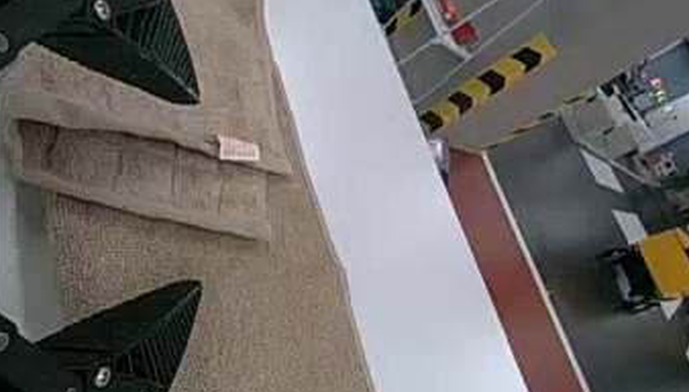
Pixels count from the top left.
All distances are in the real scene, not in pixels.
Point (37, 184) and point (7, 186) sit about 1.3 cm from each other.
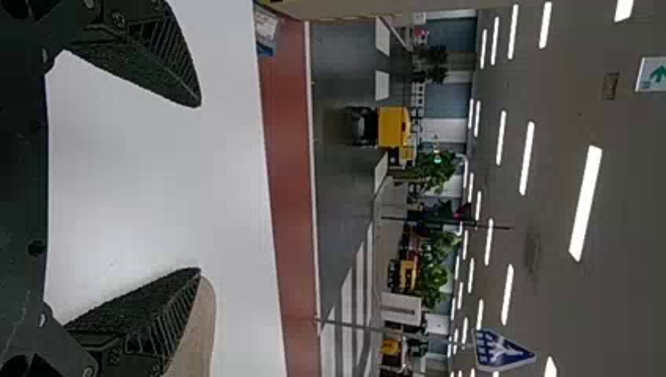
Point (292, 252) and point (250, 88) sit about 268.7 cm from each other.
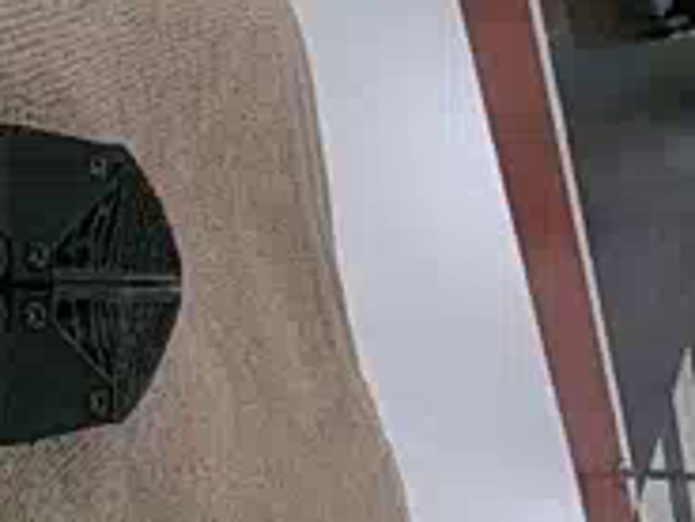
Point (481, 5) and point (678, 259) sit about 271.0 cm from each other.
